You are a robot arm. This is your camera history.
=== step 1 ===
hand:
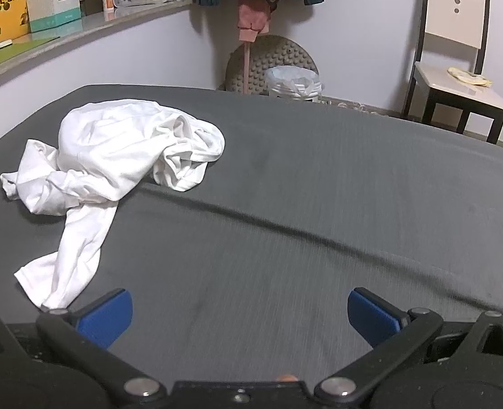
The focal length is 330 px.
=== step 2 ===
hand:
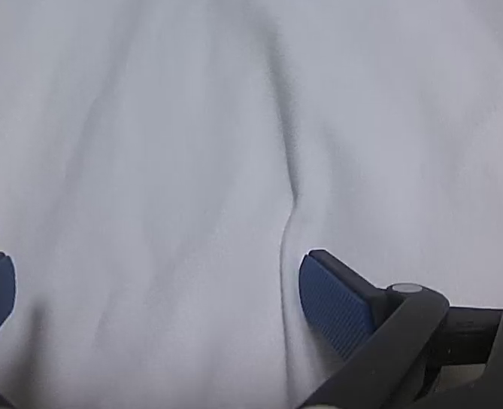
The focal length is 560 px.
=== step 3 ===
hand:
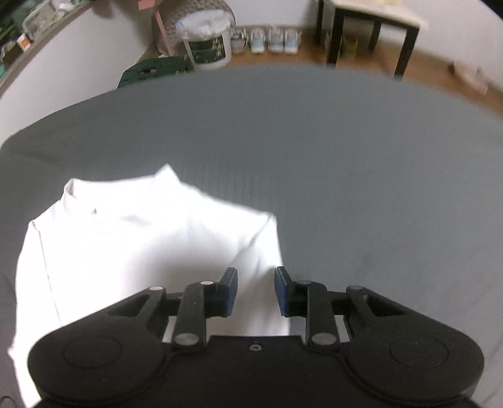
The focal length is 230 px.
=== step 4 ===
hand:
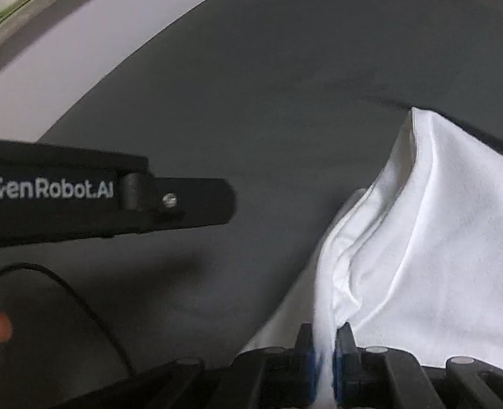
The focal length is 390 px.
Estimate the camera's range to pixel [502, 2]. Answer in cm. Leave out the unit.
36.9

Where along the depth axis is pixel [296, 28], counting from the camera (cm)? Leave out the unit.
42.2

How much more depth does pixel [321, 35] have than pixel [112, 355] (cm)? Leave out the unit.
15.3

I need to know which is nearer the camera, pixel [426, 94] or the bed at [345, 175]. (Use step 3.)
bed at [345, 175]

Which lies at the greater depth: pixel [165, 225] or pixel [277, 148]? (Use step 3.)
pixel [277, 148]

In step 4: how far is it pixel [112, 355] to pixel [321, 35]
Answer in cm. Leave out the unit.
36.3

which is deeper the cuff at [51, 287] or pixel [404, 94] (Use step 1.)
pixel [404, 94]

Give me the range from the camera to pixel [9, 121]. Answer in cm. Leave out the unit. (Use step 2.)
23.8

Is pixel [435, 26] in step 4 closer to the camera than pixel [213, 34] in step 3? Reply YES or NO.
YES.

